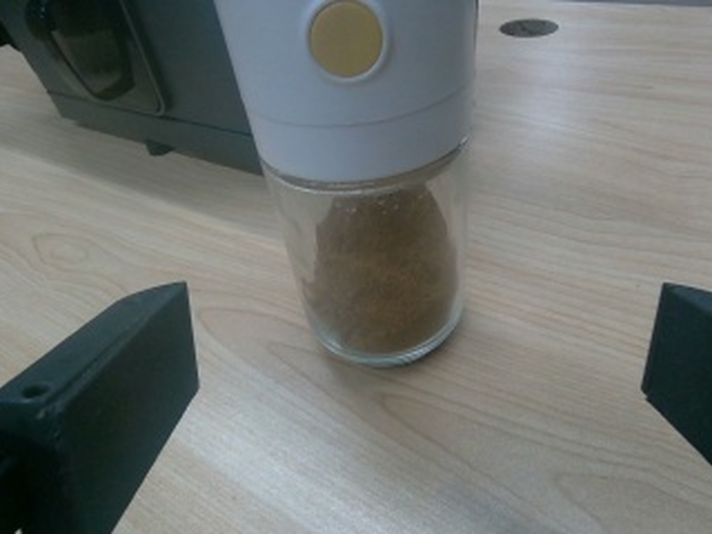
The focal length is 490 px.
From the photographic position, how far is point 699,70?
300mm

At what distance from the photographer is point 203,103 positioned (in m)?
0.253

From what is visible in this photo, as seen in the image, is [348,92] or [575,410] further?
[575,410]

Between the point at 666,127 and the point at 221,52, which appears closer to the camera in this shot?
the point at 221,52

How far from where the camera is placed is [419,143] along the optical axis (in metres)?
0.105

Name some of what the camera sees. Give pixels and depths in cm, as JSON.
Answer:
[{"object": "shaker", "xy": [377, 188], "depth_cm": 11.1}]

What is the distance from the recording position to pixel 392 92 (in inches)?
3.75

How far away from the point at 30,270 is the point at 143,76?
0.113m

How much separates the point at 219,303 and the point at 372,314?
0.084 meters

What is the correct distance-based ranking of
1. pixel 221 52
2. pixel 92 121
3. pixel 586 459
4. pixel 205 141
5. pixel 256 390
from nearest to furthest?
pixel 586 459 < pixel 256 390 < pixel 221 52 < pixel 205 141 < pixel 92 121

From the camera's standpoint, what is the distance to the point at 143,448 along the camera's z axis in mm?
75

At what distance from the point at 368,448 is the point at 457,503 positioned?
0.030m

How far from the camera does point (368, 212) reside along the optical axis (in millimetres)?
116

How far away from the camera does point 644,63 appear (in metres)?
0.318

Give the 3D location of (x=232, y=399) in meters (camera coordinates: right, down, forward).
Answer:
(-0.041, 0.044, 0.164)

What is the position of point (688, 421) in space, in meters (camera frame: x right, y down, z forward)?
(0.058, 0.027, 0.081)

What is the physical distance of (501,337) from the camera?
167 mm

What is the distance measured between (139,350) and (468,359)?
0.114 m
